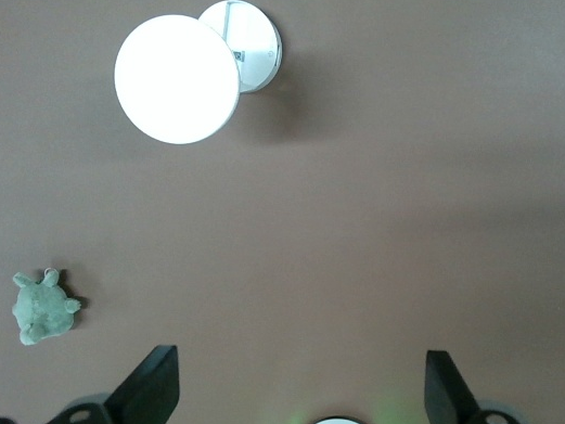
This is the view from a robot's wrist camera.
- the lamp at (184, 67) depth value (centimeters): 39.2
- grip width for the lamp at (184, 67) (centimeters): 10.9
